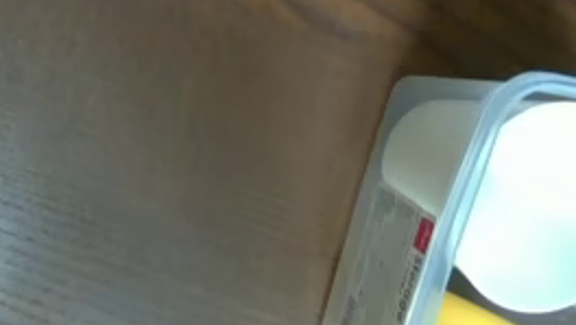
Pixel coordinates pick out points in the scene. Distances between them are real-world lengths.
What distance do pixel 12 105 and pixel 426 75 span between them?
7.50 inches

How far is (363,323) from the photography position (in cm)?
31.3

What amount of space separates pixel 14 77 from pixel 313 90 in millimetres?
134

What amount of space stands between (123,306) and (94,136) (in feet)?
0.27

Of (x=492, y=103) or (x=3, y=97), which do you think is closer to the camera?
(x=492, y=103)

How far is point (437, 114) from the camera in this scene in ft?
1.03

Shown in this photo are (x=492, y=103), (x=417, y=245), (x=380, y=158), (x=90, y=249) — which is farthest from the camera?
(x=380, y=158)

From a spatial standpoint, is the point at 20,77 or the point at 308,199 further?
the point at 308,199

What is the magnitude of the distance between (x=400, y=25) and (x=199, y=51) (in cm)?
9.4

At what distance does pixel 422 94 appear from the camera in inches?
13.23

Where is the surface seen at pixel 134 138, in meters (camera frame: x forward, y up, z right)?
(0.310, 0.011, -0.069)

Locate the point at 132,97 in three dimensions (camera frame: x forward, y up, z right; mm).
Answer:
(305, 29, -69)

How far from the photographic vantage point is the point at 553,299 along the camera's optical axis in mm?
288

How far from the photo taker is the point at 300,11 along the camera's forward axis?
320mm

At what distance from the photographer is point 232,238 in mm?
335

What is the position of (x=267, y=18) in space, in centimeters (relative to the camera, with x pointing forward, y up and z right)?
(31.6, 6.4, -1.0)

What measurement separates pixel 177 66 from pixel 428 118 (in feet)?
0.36

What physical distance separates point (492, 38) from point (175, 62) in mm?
150

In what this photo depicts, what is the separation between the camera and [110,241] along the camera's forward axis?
317mm

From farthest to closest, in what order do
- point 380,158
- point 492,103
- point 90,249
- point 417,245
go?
point 380,158 > point 90,249 > point 417,245 > point 492,103

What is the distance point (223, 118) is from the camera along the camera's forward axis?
32.1 cm

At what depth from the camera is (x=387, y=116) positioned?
0.34 metres
